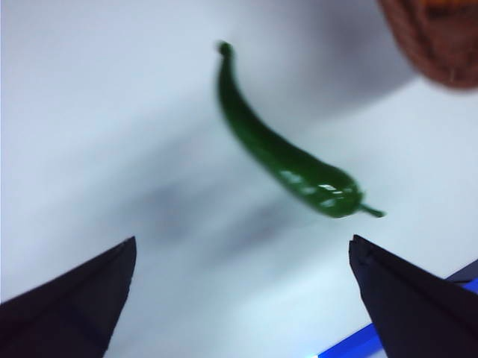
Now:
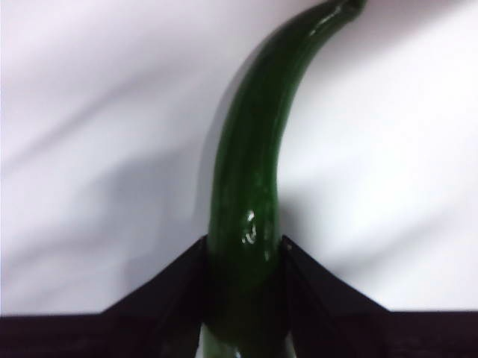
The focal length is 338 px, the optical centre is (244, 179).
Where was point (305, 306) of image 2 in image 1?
on the gripper
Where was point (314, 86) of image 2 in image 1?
[323, 116]
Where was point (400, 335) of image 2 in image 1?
on the gripper
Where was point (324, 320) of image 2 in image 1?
on the gripper
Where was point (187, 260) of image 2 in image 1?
on the gripper
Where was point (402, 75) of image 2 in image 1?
[374, 115]
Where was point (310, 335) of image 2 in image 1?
on the gripper
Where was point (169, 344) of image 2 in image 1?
on the gripper
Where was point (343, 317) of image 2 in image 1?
on the gripper
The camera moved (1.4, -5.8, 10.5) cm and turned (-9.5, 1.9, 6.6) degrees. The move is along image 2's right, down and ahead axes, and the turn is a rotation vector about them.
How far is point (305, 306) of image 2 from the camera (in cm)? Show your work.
Match in image 1: it moves with the camera, so can't triangulate
Estimated depth ≈ 9.5 cm
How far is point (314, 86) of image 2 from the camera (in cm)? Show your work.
Match in image 1: (323, 116)
Lens distortion: small
With the camera's turn undone = (323, 116) rotated by (9.5, -1.9, -6.6) degrees = (303, 48)
Shift in y = 48 - 86 = -38 px
Pixels from centre = 48 - 179 = -131 px
Depth = (focal length * move down - pixels from centre * move ahead) / shift = (338 * (-5.8) - (-131) * 10.5) / (-38) = (-1960.4 - (-1375.5)) / (-38) = -584.9 / (-38) = 15.4 cm
